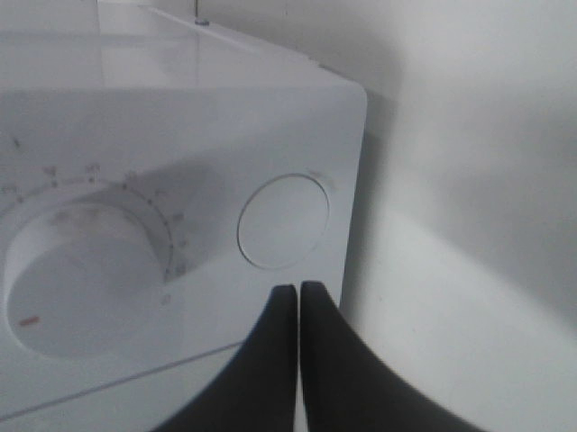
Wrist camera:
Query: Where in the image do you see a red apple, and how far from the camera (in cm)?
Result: I can't see the red apple here.
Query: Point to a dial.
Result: (81, 270)
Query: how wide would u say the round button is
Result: 3.6cm
